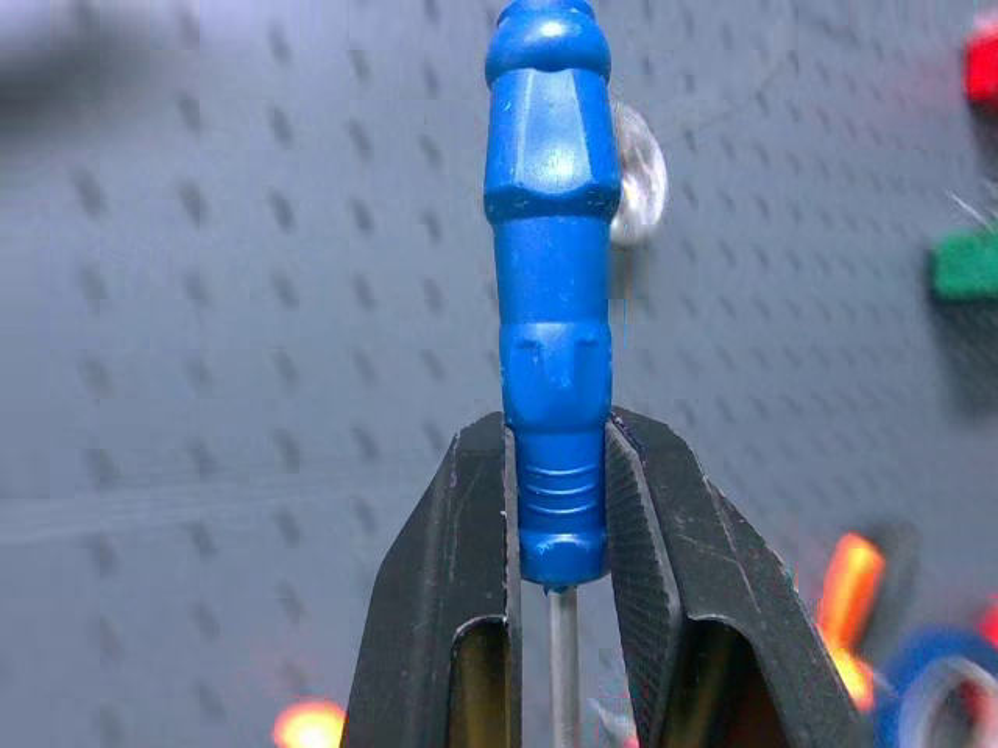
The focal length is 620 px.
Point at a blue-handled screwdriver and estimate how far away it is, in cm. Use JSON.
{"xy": [552, 170], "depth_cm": 8.8}
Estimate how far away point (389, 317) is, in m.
0.230
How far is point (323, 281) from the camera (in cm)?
21.9
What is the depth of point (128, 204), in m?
0.187
